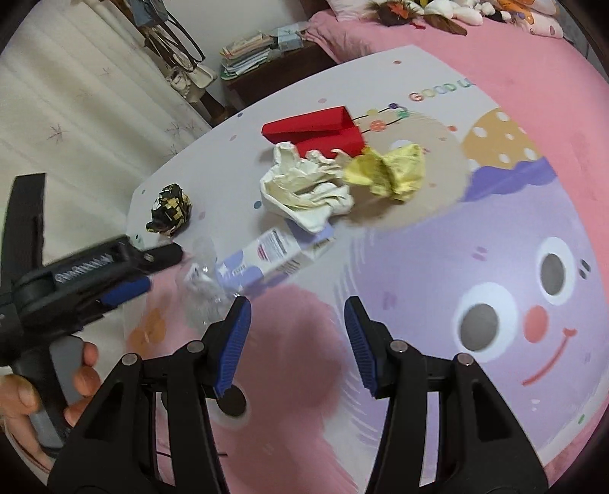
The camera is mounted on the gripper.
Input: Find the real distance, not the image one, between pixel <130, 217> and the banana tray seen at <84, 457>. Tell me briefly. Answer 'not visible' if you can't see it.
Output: not visible
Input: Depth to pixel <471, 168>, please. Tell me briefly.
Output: Maybe 17.6 cm.
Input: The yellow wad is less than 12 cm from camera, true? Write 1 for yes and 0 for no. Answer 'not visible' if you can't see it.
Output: 0
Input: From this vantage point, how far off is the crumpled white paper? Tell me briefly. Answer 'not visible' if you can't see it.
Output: The depth is 17.8 cm.
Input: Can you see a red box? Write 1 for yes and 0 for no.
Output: 1
